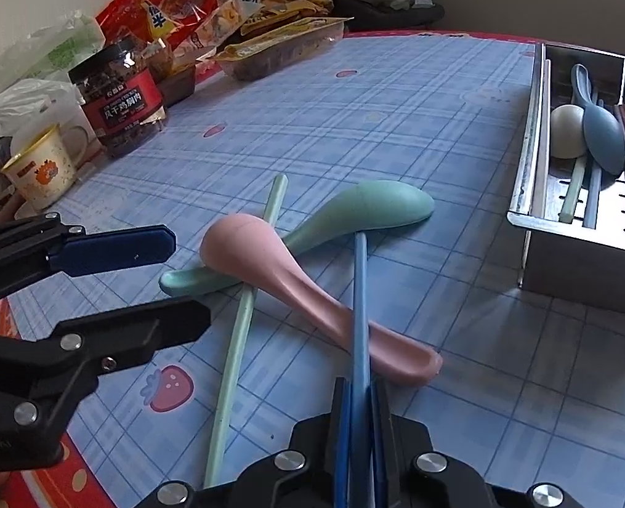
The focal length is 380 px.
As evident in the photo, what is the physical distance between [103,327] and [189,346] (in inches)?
2.75

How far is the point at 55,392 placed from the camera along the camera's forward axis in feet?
0.27

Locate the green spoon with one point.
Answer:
(361, 210)

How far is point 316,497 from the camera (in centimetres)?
6.9

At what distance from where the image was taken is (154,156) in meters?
0.38

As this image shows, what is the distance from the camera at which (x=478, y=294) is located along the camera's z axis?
14.7 centimetres

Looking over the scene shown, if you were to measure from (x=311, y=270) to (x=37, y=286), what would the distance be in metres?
0.27

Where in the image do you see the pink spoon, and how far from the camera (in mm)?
(299, 281), 164 mm

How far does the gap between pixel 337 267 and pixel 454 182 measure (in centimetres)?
8.7

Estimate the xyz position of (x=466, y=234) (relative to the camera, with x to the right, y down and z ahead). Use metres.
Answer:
(0.074, -0.010, 0.173)

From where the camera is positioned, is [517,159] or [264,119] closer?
[517,159]

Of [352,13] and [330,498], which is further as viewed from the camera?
[352,13]

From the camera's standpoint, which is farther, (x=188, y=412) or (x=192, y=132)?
(x=192, y=132)

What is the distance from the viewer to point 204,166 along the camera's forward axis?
314 mm

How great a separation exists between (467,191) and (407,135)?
82 mm

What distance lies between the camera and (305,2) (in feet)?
2.82

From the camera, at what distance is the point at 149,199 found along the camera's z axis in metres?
0.30

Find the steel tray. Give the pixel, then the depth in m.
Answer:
(619, 275), 0.107 m

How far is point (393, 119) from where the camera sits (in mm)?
283

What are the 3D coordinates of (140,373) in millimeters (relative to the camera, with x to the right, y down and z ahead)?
(-88, 57, 169)
